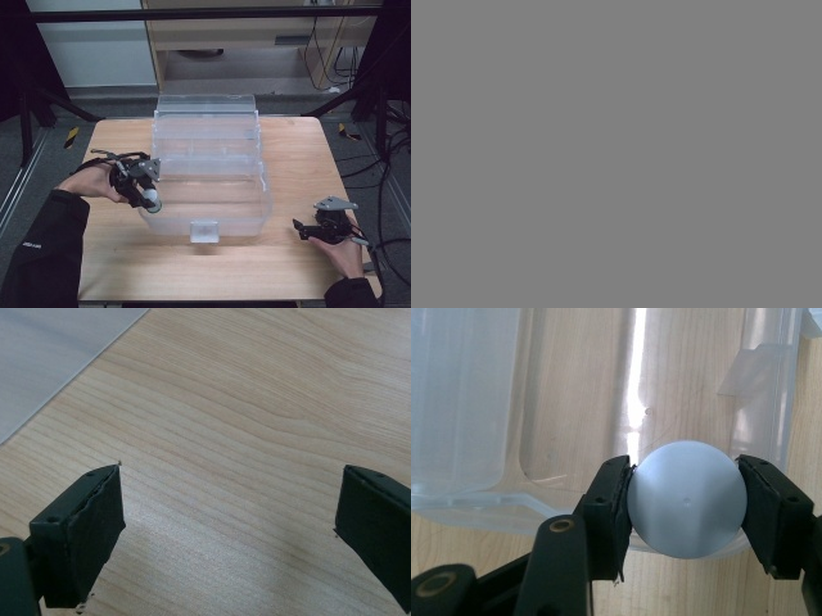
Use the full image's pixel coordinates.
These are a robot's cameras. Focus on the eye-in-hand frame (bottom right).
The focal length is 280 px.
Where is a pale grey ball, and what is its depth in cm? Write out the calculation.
Location: (686, 506)
Endpoints: (627, 499), (746, 499)
Apparent size = 746 - 627 = 119 px
Physical size ≈ 3.8 cm
Depth = focal length · physical size / apparent size = 280 · 3.8 / 119 = 8.9 cm
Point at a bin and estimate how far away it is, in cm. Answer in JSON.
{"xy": [578, 392], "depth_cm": 23.4}
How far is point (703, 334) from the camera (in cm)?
22.5
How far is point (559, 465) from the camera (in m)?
0.24
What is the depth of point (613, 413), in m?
0.23
